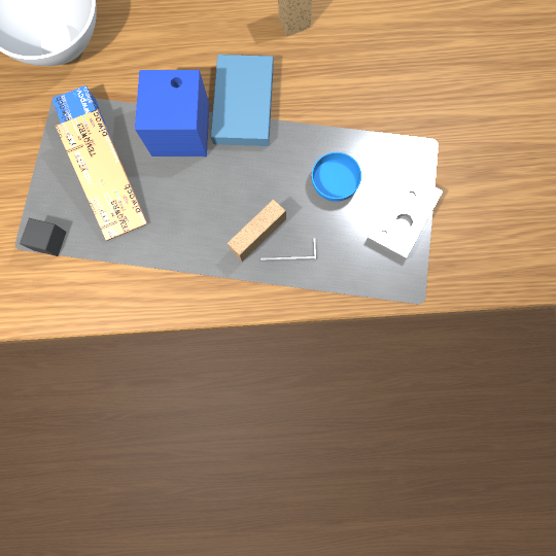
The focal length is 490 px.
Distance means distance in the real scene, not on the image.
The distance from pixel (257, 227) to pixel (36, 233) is 25.1 centimeters.
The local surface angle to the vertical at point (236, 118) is 90°.
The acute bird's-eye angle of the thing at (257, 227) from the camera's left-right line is 45°.
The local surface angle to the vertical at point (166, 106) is 90°.
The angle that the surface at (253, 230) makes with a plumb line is 89°.
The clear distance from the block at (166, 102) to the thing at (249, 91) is 0.7 centimeters.
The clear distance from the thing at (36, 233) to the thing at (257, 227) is 19.9 centimeters.
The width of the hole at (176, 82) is 1.3 centimeters.
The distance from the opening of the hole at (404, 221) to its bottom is 0.9 centimeters.
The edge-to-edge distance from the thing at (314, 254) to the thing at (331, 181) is 4.9 centimeters.
